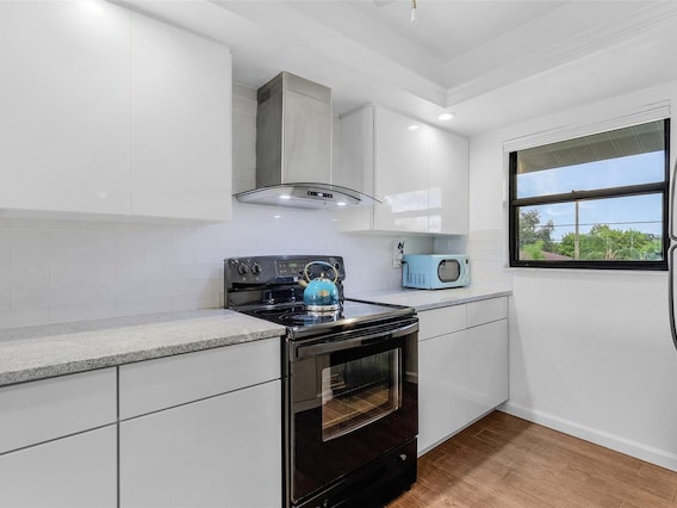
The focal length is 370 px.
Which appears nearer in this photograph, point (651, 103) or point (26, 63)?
point (26, 63)

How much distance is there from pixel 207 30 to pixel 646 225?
8.71ft

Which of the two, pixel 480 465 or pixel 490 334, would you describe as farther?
pixel 490 334

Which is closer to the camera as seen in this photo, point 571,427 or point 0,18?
point 0,18

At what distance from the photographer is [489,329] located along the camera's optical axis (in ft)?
8.48

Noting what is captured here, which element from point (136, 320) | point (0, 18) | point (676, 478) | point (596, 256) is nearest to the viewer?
point (0, 18)

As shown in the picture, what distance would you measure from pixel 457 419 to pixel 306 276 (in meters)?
1.34

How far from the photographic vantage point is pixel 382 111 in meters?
2.37

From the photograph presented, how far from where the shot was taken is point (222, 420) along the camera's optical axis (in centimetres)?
132

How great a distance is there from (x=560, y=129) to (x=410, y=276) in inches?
57.7

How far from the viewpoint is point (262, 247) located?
7.12 feet

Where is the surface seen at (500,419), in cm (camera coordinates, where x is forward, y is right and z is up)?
(271, 120, -123)

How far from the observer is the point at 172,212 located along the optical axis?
154 cm

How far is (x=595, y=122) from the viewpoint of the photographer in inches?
92.9

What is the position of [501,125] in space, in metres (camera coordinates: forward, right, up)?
(2.80, 1.25, 0.98)

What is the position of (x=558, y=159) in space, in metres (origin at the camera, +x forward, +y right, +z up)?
(2.62, 1.59, 0.68)

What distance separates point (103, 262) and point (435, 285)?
2100 millimetres

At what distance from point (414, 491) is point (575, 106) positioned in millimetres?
2567

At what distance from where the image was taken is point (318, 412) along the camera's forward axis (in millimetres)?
1529

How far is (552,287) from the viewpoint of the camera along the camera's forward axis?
258 centimetres

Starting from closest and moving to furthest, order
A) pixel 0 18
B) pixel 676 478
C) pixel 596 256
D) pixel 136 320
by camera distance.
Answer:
pixel 0 18 < pixel 136 320 < pixel 676 478 < pixel 596 256

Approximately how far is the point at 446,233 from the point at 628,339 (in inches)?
52.2

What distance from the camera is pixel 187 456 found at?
4.09 feet
